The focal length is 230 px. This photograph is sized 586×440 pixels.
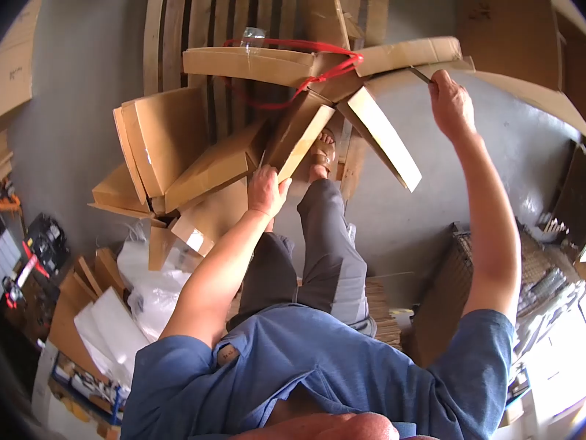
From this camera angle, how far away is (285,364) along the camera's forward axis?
0.777 feet

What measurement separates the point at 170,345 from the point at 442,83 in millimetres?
569

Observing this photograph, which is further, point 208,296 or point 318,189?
point 318,189

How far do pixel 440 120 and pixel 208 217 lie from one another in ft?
2.318

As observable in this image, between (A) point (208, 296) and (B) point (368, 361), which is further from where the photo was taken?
(A) point (208, 296)

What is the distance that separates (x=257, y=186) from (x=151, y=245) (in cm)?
49.1

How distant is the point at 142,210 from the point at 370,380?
75.1 cm

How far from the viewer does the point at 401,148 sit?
1.604ft

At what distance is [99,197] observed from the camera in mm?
612

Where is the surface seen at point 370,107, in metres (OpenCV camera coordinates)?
(0.169, -0.246, 0.428)

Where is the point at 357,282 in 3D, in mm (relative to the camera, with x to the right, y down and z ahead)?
(155, 154, 519)

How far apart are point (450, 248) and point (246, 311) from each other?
4.773 feet

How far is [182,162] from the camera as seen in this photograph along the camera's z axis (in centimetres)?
74.8

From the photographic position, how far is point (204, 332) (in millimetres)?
275

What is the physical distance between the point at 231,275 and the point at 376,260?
4.384 feet

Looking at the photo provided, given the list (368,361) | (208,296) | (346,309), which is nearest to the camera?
(368,361)

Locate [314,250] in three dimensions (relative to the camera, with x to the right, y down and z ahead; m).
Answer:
(0.054, 0.077, 0.566)

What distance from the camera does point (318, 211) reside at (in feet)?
1.958

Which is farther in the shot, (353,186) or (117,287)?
(117,287)

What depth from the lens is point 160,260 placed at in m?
0.769

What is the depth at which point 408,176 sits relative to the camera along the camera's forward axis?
0.521 metres

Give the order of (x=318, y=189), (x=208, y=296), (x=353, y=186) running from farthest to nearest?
(x=353, y=186) → (x=318, y=189) → (x=208, y=296)

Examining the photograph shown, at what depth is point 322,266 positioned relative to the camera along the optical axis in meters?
0.545
